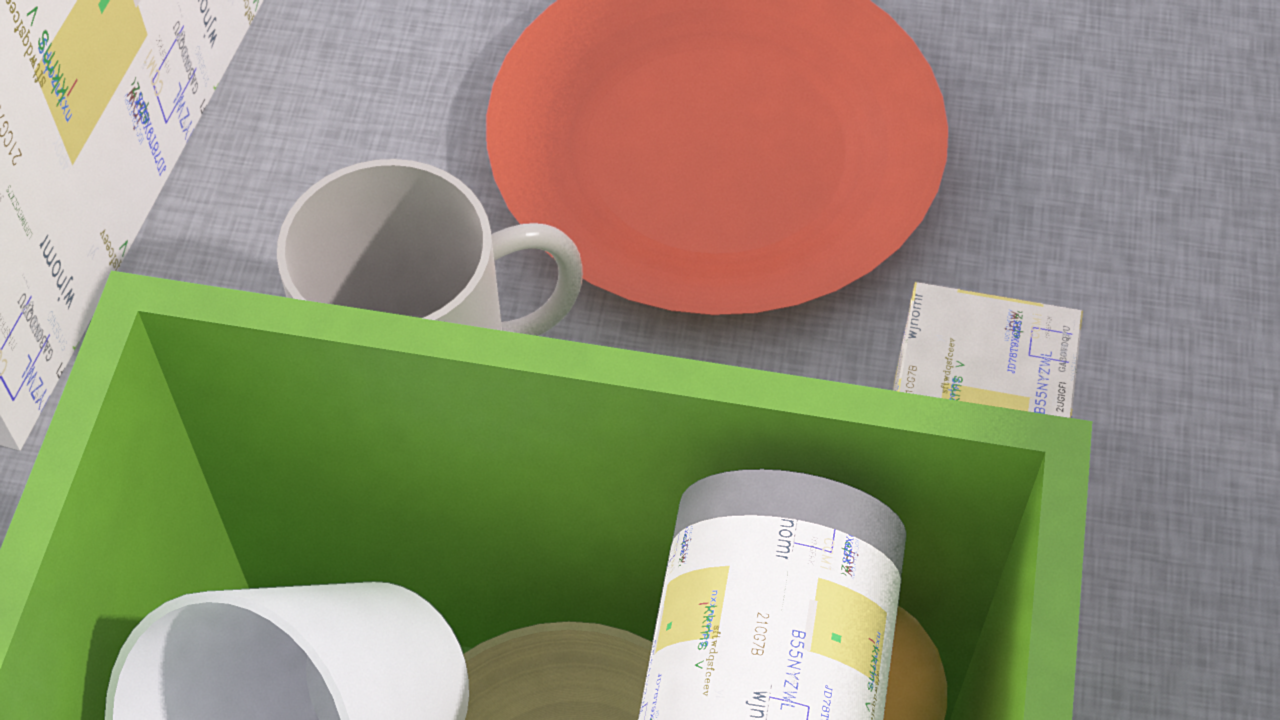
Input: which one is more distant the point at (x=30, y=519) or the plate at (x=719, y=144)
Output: The plate at (x=719, y=144).
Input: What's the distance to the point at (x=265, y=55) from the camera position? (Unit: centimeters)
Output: 93.1 cm.
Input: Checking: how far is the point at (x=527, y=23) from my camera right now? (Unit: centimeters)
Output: 94.1 cm.
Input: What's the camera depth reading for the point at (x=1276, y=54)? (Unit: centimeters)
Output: 93.0 cm.
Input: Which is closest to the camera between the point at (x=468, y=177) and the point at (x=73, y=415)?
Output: The point at (x=73, y=415).
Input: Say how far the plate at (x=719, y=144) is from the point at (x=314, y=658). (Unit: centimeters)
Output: 41.5 cm.
